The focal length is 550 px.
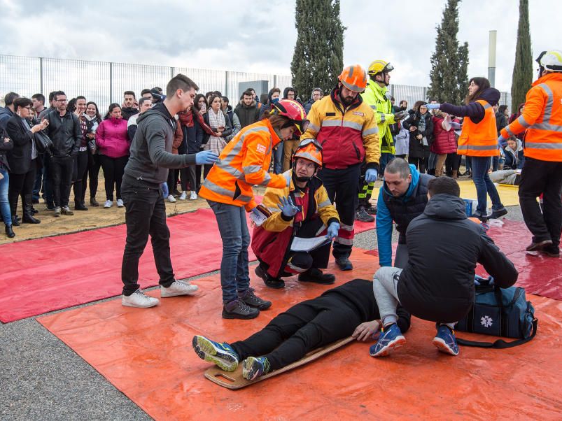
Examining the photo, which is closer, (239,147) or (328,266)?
(239,147)

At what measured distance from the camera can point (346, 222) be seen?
574cm

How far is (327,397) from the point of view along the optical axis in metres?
3.05

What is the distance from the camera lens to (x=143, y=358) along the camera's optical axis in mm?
3583

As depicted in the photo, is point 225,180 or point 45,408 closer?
point 45,408

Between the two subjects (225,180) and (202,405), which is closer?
(202,405)

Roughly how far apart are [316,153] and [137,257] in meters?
1.73

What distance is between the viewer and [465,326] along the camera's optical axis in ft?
13.1

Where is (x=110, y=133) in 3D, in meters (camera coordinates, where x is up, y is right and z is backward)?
(1.24, -2.75, -8.96)

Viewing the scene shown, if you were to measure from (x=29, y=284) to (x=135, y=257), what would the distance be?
54.7 inches

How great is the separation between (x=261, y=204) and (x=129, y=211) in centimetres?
111

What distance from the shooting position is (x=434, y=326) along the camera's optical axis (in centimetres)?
410

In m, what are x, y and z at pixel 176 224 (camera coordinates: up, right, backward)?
(-0.20, -1.50, -7.98)

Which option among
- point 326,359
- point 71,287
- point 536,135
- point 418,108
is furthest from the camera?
point 418,108

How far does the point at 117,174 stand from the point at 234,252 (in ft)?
17.9

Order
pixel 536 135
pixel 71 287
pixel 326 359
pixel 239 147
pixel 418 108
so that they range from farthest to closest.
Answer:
pixel 418 108
pixel 536 135
pixel 71 287
pixel 239 147
pixel 326 359

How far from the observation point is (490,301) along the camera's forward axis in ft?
12.8

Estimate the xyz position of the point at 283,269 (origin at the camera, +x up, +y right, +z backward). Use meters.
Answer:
(-0.54, 0.03, -5.03)

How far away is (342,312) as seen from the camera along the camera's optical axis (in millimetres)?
3674

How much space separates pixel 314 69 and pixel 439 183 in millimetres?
14882

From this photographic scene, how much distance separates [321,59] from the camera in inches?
698

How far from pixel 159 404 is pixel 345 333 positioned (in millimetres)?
1313

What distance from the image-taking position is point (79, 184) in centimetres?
921
